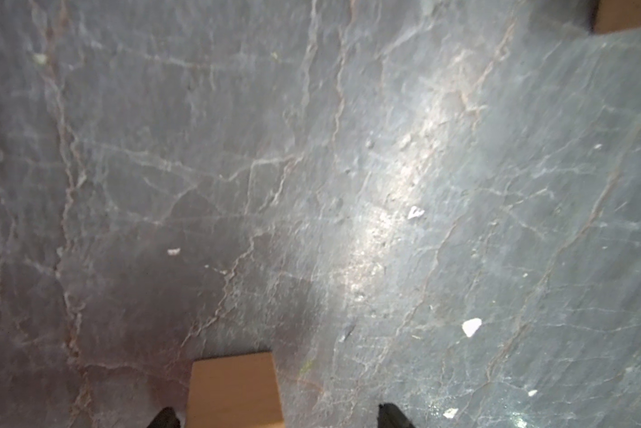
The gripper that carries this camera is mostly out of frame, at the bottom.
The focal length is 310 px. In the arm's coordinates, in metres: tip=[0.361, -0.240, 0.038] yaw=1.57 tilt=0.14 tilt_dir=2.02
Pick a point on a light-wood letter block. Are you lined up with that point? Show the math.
Light-wood letter block: at (235, 425)
Where the gripper would land: (279, 421)
Gap right in the picture ≈ -0.013 m
Gap up in the picture ≈ 0.004 m
Picture right, in the arm's axes = (cos(yaw), sin(yaw)) = (cos(1.57), sin(1.57)) = (0.001, 1.000)
Picture up, in the arm's axes = (-sin(yaw), cos(yaw)) = (-1.000, 0.001)
Move = gap right · picture right + gap up · picture up = -0.013 · (0.001, 1.000) + 0.004 · (-1.000, 0.001) = (-0.004, -0.013) m
Target = tip + move = (0.361, -0.240) + (-0.004, -0.013) = (0.357, -0.253) m
Distance to move = √((-0.004)² + (-0.013)²) = 0.014 m
Lined up (within 0.02 m)? 0.014 < 0.02, so yes
